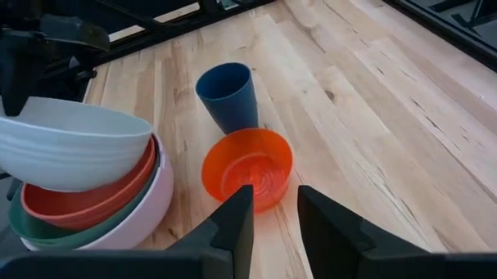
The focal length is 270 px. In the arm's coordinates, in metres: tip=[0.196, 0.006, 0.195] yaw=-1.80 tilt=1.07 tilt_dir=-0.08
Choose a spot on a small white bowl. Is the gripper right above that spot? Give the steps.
Small white bowl: at (65, 140)
Going straight down, the gripper lands: below the picture
Error right in the picture ≈ -0.180 m
Error up in the picture ≈ 0.092 m
Picture right, in the arm's axes = (cos(yaw), sin(yaw)) = (cos(-1.80), sin(-1.80)) = (-0.227, -0.974)
Picture up, in the arm's axes = (-sin(yaw), cos(yaw)) = (0.974, -0.227)
Move = error right × picture right + error up × picture up = -0.180 × (-0.227, -0.974) + 0.092 × (0.974, -0.227) = (0.130, 0.154) m
New position = tip + move = (0.196, 0.006) + (0.130, 0.154) = (0.326, 0.160) m
Length of the move = √(0.130² + 0.154²) = 0.202 m
Lined up (within 0.02 m)? 0.202 ≥ 0.02, so no
